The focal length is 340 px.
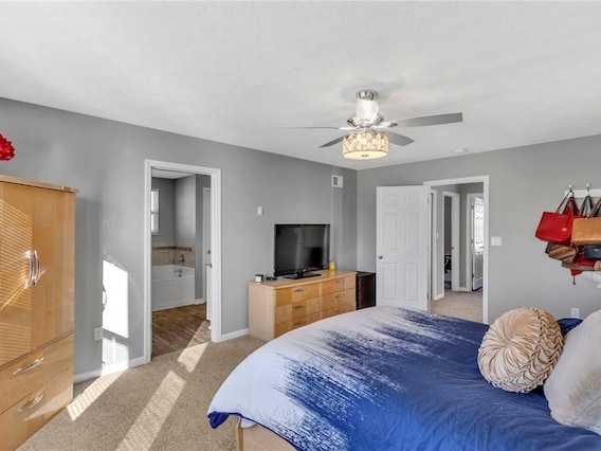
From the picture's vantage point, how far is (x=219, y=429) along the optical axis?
7.61 feet

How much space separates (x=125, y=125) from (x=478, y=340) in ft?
11.4

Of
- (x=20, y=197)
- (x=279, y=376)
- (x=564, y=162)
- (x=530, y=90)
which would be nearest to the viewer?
(x=279, y=376)

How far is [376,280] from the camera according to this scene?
18.2ft

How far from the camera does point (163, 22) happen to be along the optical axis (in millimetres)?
1684

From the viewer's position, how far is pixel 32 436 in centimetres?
219

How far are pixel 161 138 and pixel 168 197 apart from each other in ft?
10.4

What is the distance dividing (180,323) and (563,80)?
4.86 m

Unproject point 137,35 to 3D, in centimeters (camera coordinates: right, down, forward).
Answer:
(-87, -101, 179)

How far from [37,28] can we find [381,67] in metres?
1.91

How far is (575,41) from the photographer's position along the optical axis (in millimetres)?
1915

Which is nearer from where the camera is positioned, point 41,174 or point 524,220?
point 41,174

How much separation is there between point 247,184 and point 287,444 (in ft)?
10.3

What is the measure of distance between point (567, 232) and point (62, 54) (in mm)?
4845

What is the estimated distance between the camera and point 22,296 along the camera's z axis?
2144 mm

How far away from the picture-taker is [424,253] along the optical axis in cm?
519

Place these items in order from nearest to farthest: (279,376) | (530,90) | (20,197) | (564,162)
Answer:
(279,376) < (20,197) < (530,90) < (564,162)

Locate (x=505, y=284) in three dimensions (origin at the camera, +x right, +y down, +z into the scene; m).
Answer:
(2.64, 0.76, 4.53)

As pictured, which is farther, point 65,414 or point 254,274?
point 254,274

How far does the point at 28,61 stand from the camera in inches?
80.9

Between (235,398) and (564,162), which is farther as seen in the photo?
(564,162)

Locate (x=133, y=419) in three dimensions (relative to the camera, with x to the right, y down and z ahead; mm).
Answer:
(-1193, 1387, 2400)

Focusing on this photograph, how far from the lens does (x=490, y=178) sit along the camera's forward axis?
465 centimetres
